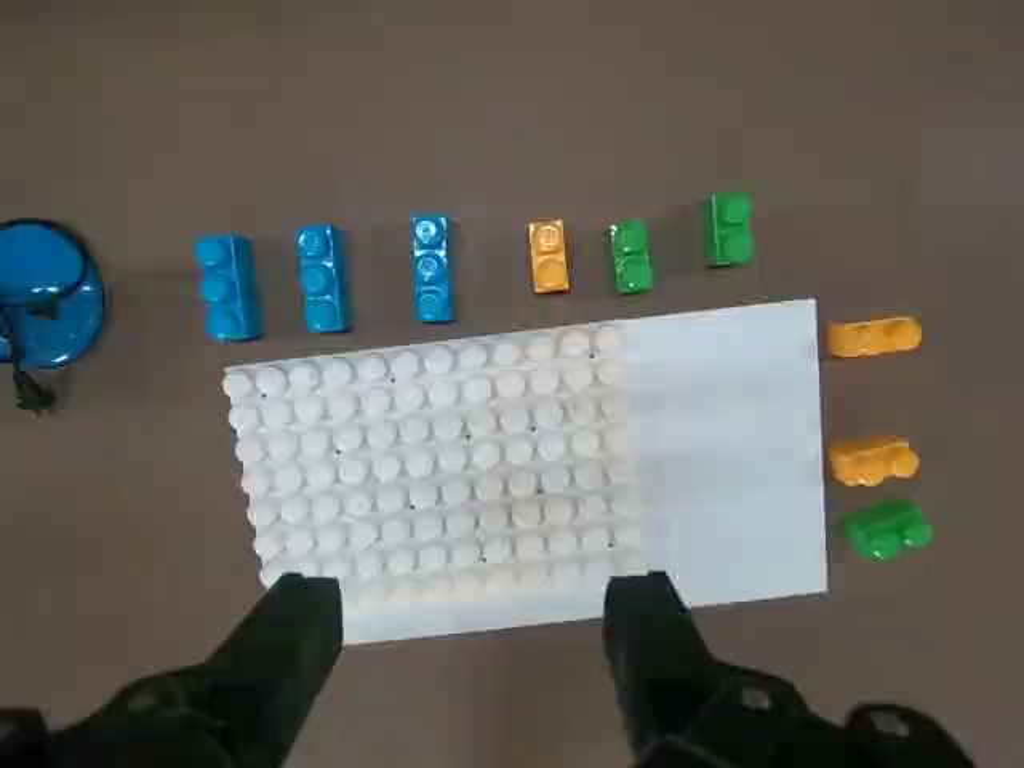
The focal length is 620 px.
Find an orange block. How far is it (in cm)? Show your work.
Pixel: (548, 256)
Opposite edges: (546, 219), (552, 292)
Apparent span = √((552 − 546)² + (292 − 219)²) = 73 px
True span ≈ 6.4 cm
Depth = focal length × true span / apparent span = 620 × 6.4 / 73 = 54.4 cm
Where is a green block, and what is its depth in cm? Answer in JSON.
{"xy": [885, 530], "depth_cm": 58.9}
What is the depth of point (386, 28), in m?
0.56
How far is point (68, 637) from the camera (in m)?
0.65
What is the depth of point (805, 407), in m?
0.60
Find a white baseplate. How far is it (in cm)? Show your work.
Pixel: (720, 447)
Opposite edges: (247, 510), (822, 445)
Apparent span = √((822 − 247)² + (510 − 445)²) = 579 px
True span ≈ 56.4 cm
Depth = focal length × true span / apparent span = 620 × 56.4 / 579 = 60.4 cm
